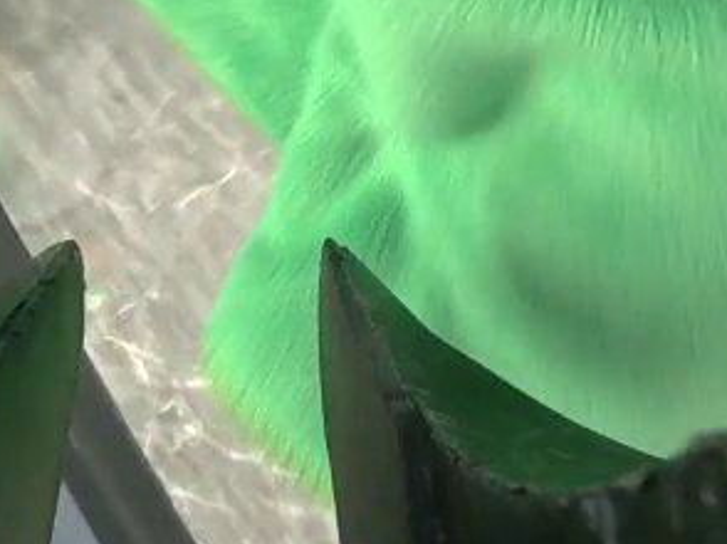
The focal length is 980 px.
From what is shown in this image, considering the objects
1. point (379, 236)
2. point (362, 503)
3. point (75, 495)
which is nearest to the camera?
point (362, 503)

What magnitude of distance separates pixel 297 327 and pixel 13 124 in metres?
0.25

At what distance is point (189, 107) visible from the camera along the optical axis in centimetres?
28.6

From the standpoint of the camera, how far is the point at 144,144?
317 mm

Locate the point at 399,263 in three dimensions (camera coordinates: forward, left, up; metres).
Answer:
(0.190, -0.006, 0.002)

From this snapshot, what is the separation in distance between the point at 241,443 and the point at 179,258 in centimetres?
7.2

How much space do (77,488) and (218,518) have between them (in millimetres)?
152

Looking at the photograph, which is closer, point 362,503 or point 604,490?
point 604,490

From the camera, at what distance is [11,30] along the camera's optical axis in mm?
361

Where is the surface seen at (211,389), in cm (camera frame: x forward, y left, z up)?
(35.7, 5.6, -4.2)

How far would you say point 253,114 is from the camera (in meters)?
0.25

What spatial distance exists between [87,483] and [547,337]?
1.289 ft

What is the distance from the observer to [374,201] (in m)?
0.19

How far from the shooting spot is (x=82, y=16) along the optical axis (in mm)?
313

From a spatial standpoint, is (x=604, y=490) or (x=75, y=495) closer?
(x=604, y=490)

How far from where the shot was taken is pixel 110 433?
452mm

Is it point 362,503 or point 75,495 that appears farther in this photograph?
point 75,495

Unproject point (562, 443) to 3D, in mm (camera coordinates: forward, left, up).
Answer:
(80, -15, -13)

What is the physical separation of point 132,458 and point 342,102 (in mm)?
295

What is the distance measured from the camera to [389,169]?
0.610ft

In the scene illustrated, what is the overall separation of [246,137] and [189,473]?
182 millimetres

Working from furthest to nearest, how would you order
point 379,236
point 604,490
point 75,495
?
point 75,495, point 379,236, point 604,490

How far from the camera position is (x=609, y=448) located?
8.1 centimetres
